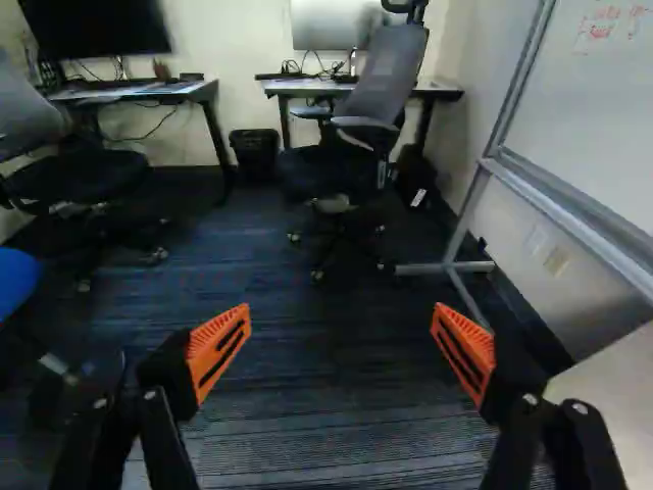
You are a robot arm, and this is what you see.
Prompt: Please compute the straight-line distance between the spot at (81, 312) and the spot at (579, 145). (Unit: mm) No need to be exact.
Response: 1977mm

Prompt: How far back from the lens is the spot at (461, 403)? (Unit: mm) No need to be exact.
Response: 880mm

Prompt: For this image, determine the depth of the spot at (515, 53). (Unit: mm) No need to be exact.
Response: 1110mm

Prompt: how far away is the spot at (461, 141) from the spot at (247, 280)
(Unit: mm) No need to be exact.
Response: 1610mm

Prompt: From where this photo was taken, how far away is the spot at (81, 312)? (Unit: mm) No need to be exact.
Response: 1137mm

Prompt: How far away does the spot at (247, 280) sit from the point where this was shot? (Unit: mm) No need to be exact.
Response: 1319mm

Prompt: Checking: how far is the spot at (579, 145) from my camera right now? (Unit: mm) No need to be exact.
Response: 586mm

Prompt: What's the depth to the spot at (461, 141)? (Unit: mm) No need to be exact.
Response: 1596mm

